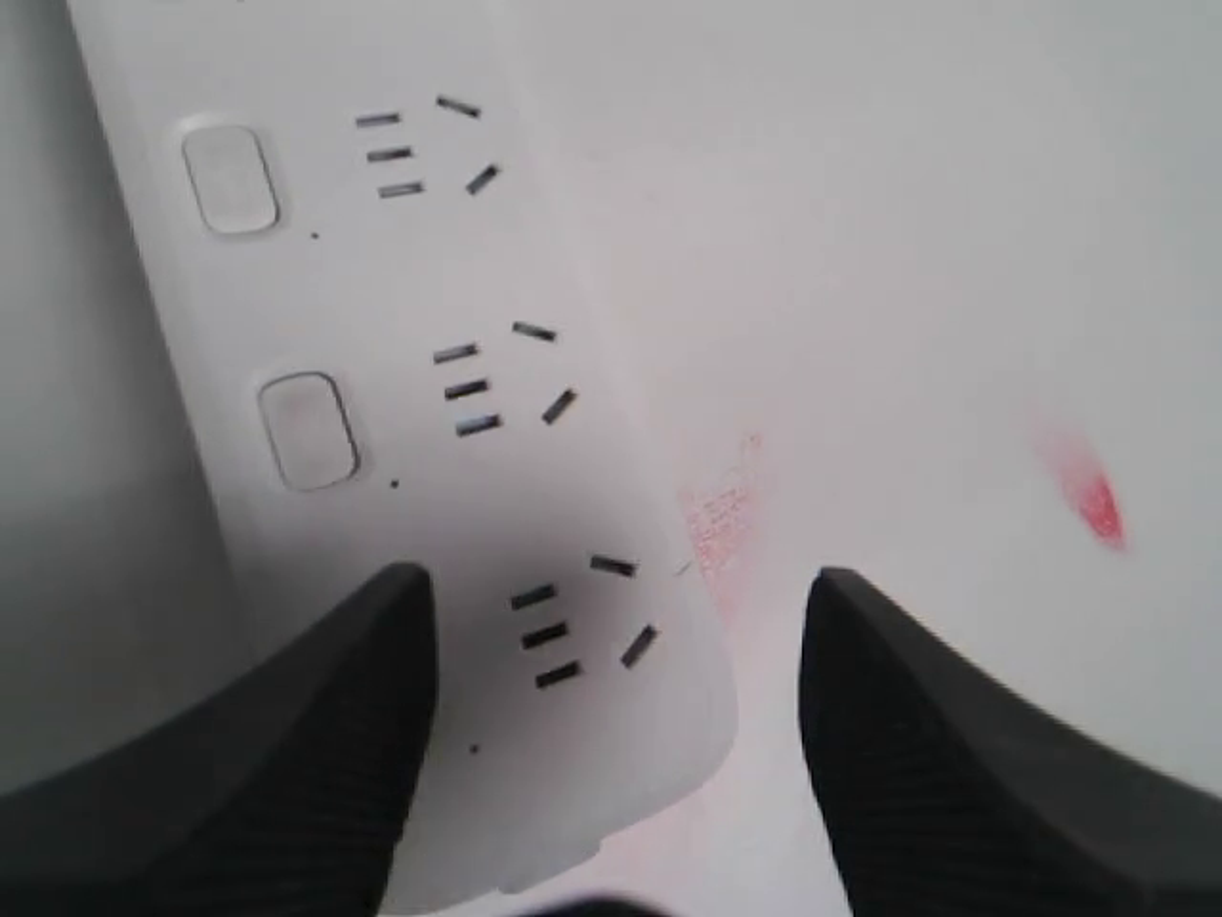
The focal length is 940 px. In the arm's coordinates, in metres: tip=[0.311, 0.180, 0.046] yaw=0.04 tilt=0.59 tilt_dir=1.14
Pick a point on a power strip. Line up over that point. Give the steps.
Power strip: pixel (401, 392)
Going straight down, the gripper lands at: (558, 662)
Gap right in the picture: about -0.026 m
Gap up in the picture: about 0.042 m
Picture right, in the arm's axes = (cos(yaw), sin(yaw)) = (cos(0.04), sin(0.04)) = (0.999, 0.040)
Picture up, in the arm's axes = (-sin(yaw), cos(yaw)) = (-0.040, 0.999)
Move = gap right * picture right + gap up * picture up = -0.026 * (0.999, 0.040) + 0.042 * (-0.040, 0.999) = (-0.028, 0.041) m
Target = tip + move = (0.311, 0.180) + (-0.028, 0.041) = (0.283, 0.221) m
Distance to move = sqrt((-0.028)^2 + 0.041^2) = 0.050 m
Lined up before the move (within 0.02 m)? 0.050 >= 0.02, so no
